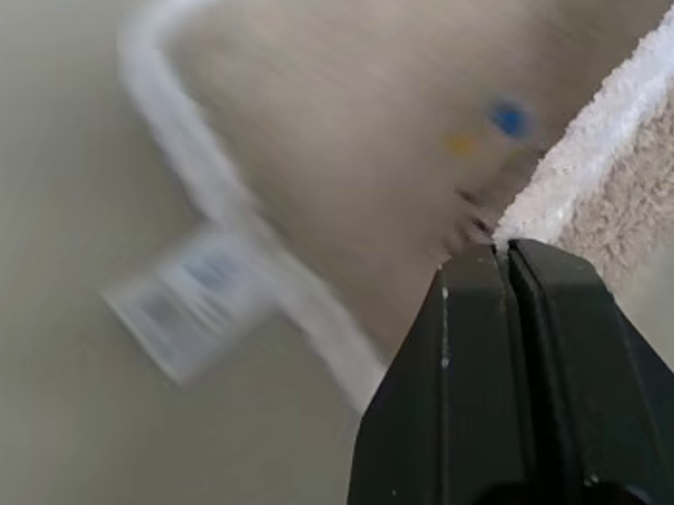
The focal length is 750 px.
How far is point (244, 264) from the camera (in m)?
0.18
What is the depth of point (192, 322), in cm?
17.4
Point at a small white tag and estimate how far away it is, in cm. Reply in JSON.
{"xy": [203, 297], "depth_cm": 17.7}
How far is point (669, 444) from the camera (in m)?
0.06
